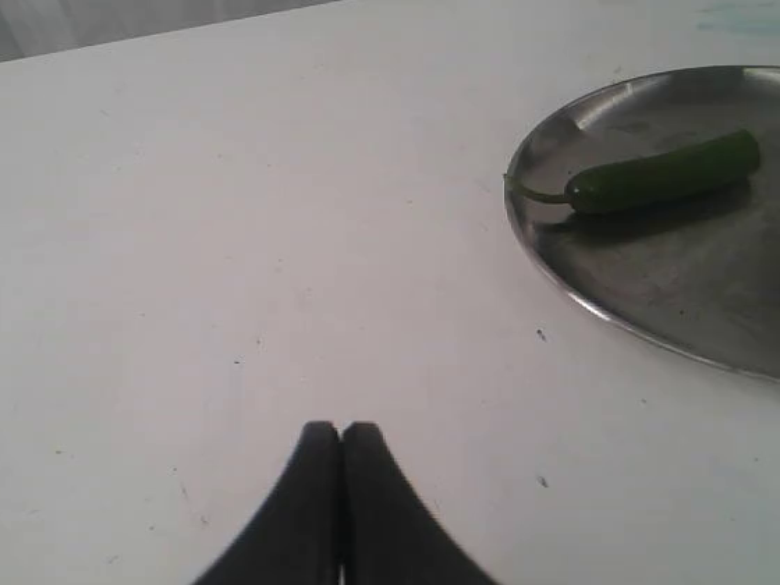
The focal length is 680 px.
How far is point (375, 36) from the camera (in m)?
0.59
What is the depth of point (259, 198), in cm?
42.3
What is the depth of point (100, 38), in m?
0.73
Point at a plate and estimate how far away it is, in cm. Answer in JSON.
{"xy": [683, 275], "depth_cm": 31.3}
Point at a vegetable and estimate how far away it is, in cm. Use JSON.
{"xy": [722, 160], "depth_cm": 34.3}
